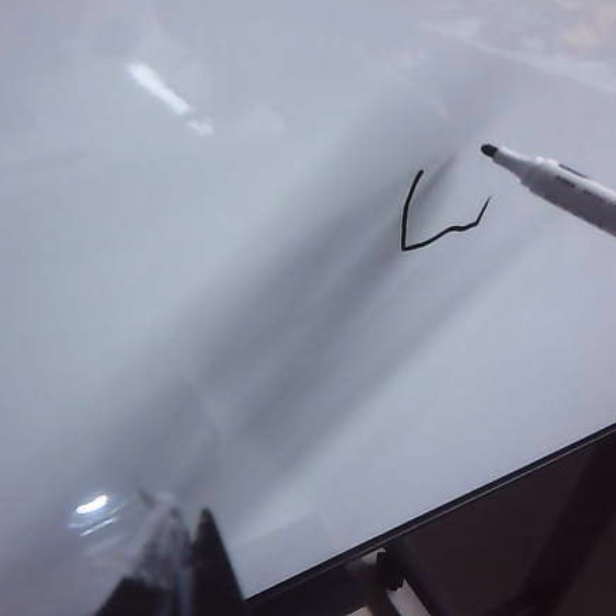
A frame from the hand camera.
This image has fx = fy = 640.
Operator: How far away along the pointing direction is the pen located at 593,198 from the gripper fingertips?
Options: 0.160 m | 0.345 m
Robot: 0.160 m
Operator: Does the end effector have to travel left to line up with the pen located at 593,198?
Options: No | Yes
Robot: No
